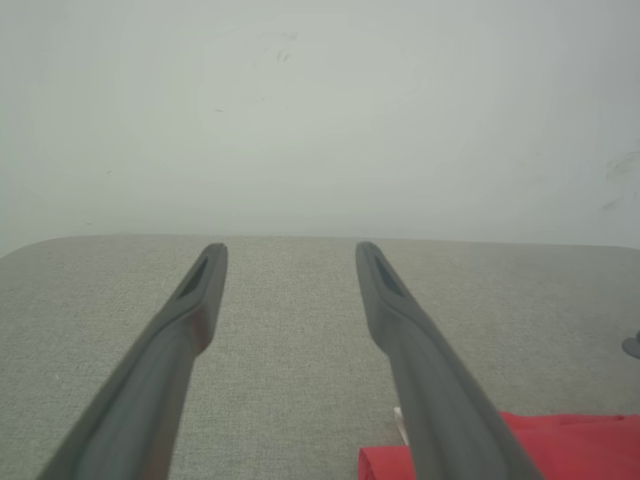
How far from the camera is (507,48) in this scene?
552 mm

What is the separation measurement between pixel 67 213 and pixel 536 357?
30.67 inches

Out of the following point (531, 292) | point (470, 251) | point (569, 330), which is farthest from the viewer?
point (470, 251)

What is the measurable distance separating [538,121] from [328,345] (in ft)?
1.986

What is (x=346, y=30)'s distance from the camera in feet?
1.676

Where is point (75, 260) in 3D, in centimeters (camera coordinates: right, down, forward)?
(-32.0, 2.7, 40.8)

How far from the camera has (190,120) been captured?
552 millimetres

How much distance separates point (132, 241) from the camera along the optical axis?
1.525 ft

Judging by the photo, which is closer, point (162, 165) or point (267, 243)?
point (267, 243)

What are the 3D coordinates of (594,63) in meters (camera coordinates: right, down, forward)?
(0.492, -0.316, 0.582)

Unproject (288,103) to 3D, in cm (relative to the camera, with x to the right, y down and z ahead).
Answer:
(-5.6, -23.7, 55.7)

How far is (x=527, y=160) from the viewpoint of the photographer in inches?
26.05

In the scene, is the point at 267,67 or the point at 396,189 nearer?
the point at 267,67

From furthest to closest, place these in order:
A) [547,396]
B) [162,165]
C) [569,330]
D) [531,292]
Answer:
[162,165]
[531,292]
[569,330]
[547,396]

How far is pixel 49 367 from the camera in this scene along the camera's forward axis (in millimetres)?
259

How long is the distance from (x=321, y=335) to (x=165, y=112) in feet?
1.531

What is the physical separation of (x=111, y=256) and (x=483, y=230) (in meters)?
0.708

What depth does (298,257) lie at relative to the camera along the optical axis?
0.445m

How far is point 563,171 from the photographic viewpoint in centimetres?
68.3

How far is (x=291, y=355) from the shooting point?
0.968 ft

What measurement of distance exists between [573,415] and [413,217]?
47.1 cm

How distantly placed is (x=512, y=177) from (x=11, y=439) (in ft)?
2.651
